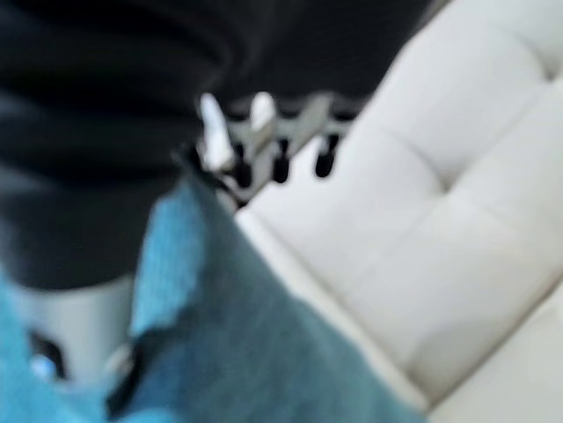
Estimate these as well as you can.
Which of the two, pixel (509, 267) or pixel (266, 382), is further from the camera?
pixel (509, 267)
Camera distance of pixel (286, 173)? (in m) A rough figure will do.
around 0.14 m
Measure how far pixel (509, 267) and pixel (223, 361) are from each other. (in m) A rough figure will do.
around 0.41 m
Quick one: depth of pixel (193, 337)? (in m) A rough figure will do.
around 0.08 m
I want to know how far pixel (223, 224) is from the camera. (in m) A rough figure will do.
around 0.09 m
